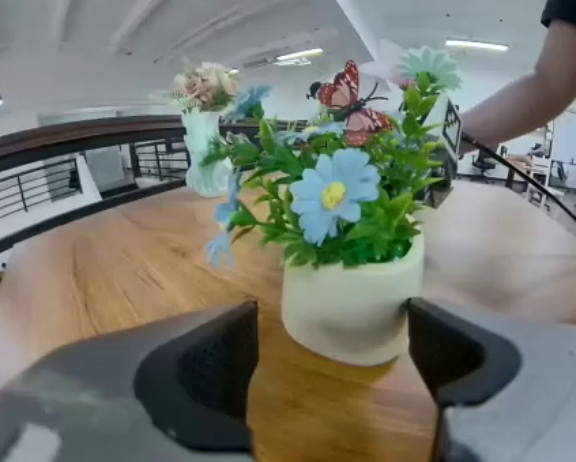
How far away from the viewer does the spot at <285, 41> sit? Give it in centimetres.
351.3 centimetres
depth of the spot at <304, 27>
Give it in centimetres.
298.7 centimetres
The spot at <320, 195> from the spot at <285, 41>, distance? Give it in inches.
213.6 inches
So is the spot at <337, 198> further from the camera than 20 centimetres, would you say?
no
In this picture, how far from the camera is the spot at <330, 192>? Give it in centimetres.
10.1 centimetres
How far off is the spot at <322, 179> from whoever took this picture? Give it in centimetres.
10.2 centimetres
